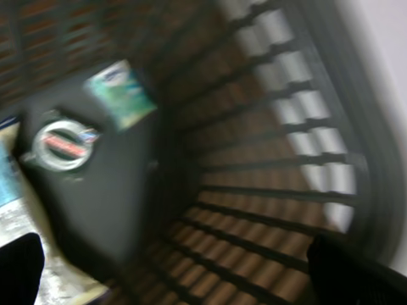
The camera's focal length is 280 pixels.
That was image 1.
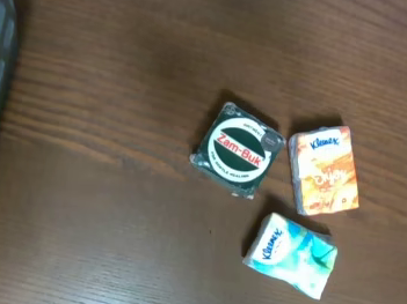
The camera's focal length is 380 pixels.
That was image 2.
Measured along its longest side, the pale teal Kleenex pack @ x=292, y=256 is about seventy-four millimetres.
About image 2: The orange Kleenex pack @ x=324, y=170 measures fifty-six millimetres across.
